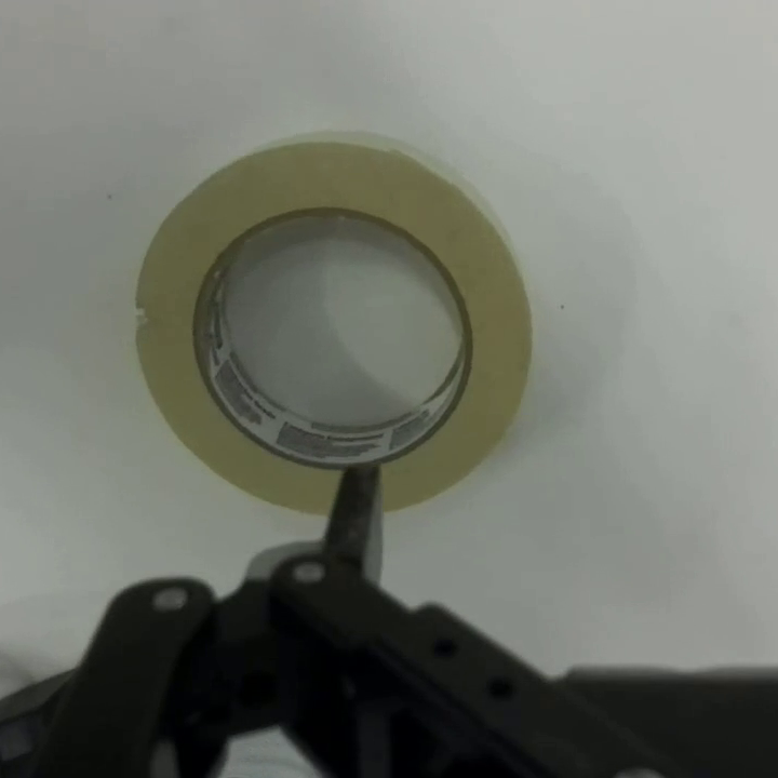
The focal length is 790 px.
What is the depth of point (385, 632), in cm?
9.5
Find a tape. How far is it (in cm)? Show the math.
Location: (278, 452)
Edges: (138, 326), (530, 326)
Apparent span = 530 - 138 = 392 px
Physical span ≈ 11.3 cm
Distance = focal length · physical span / apparent span = 790 · 11.3 / 392 = 22.8 cm
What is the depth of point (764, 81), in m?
0.22
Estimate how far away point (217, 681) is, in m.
0.11
